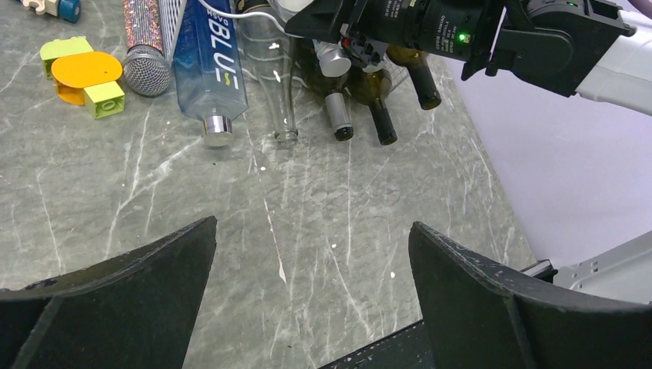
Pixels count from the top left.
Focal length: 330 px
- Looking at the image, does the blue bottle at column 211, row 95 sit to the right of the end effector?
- no
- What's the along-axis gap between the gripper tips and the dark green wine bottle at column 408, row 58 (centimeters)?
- about 37 cm
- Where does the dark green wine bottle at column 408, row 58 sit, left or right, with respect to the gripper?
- right
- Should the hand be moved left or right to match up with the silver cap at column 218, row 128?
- left
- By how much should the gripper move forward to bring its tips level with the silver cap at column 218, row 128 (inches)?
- about 8 in
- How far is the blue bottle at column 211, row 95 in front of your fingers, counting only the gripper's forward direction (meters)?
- about 0.22 m
